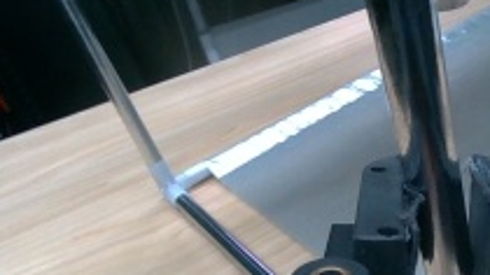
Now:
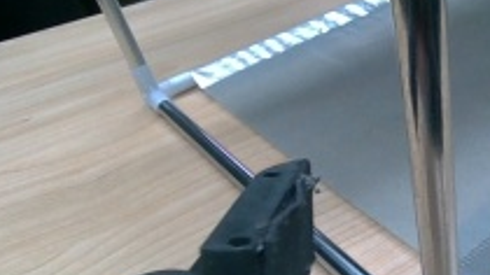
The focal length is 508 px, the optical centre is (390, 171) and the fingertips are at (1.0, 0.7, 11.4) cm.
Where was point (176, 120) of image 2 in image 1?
[194, 215]
